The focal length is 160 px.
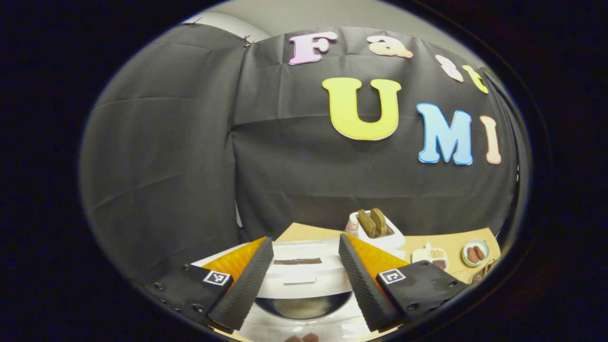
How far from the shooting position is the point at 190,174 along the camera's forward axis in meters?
0.559

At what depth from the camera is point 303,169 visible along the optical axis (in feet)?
2.354

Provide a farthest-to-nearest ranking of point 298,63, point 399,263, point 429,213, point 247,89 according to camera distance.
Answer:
point 247,89 > point 298,63 > point 429,213 > point 399,263

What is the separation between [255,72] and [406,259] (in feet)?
4.390

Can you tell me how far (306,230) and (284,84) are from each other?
0.866 meters

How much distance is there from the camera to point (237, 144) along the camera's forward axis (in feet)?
2.610

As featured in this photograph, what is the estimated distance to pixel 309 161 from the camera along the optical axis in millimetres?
704

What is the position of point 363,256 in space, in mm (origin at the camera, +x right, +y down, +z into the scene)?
(46, 75, 96)

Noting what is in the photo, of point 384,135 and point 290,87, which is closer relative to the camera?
point 384,135

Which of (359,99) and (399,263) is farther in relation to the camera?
(359,99)

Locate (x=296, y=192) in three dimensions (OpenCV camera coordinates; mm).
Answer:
(-44, 106, 744)

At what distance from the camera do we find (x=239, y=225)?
2.790 feet

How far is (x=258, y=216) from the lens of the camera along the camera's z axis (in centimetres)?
87.2

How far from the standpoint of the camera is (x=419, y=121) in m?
0.496

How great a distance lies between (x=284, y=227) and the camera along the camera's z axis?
822 mm

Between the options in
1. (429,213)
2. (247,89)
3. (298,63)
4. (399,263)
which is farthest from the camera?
(247,89)

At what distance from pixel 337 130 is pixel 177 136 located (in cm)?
73.5

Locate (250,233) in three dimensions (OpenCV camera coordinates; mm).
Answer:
(-361, 457, 888)

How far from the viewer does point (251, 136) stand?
30.52 inches

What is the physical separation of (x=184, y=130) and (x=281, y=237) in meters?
0.745

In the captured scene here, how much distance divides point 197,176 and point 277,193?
1.398 feet

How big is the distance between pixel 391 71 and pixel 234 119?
89.6cm

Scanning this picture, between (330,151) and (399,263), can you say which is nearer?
(399,263)
